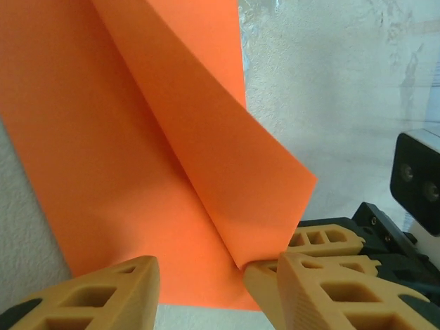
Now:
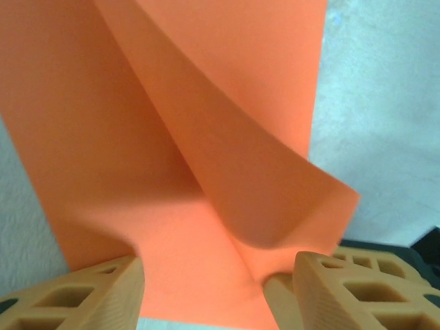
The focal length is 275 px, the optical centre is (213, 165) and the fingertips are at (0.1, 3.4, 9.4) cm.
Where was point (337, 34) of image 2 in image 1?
[257, 40]
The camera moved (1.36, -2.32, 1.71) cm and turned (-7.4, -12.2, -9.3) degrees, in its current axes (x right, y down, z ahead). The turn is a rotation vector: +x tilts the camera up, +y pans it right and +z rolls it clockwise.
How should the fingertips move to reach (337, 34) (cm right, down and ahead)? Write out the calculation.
Match in image 1: (257, 40)
Lens distortion: small
With the camera's turn undone = (257, 40) rotated by (7.4, 12.2, 9.3) degrees = (352, -1)
Parallax in y = -1 − 34 = -35 px
Pixels from centre = -1 − 165 = -166 px
Depth = (focal length × move down − pixels from centre × move ahead) ÷ parallax = (275 × (-2.32) − (-166) × 1.71) ÷ (-35) = (-638 − (-283.86)) ÷ (-35) = -354.14 ÷ (-35) = 10.1 cm
Right of the camera = (x − centre x) × depth ÷ focal length = (337 − 213) × 10.1 ÷ 275 = 4.6 cm
Down from the camera = (y − centre y) × depth ÷ focal length = (34 − 165) × 10.1 ÷ 275 = -4.8 cm
Offset = (right, down, depth) − fingertips = (4.6, -4.8, 10.1) − (0.1, 3.4, 9.4) = (4.5, -8.2, 0.7) cm
Would the fingertips close on that exact spot? no
